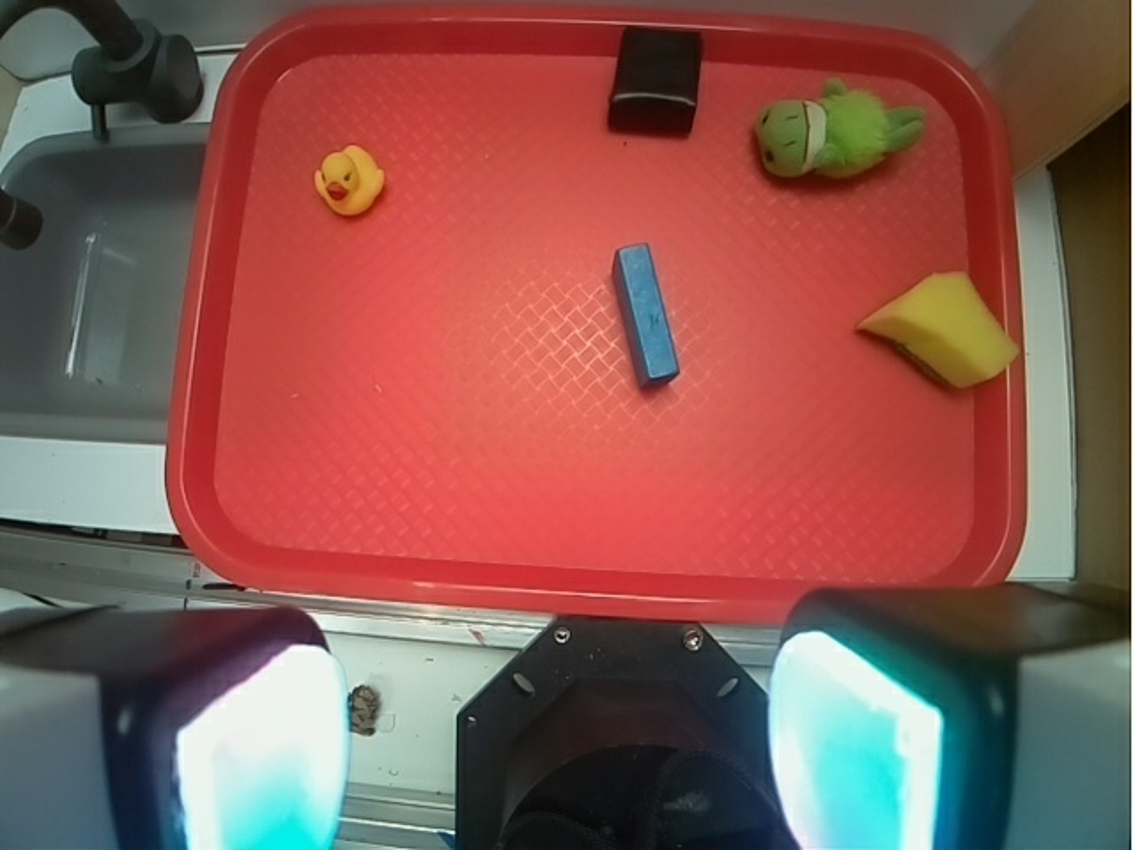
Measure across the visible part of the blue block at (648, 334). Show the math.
Actual span ≈ 6.4 cm
Endpoints: (628, 246), (660, 383)
Span in the image = √((660 - 628)² + (383 - 246)²) = 141 px
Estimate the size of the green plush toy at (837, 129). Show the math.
Actual span ≈ 6.5 cm
Endpoints: (762, 160), (889, 108)
Span in the image = √((889 - 762)² + (160 - 108)²) = 137 px
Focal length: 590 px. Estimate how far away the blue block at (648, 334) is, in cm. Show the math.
Depth = focal length · actual span / span in the image = 590 · 6.4 / 141 = 26.8 cm
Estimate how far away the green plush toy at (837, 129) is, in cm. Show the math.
Depth = focal length · actual span / span in the image = 590 · 6.5 / 137 = 28.0 cm
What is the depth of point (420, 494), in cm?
28.7
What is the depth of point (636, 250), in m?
0.266
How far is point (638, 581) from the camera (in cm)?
27.2
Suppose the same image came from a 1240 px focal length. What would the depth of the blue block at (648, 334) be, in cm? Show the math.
Depth = focal length · actual span / span in the image = 1240 · 6.4 / 141 = 56.3 cm
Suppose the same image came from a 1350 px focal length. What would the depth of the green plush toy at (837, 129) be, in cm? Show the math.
Depth = focal length · actual span / span in the image = 1350 · 6.5 / 137 = 64.1 cm
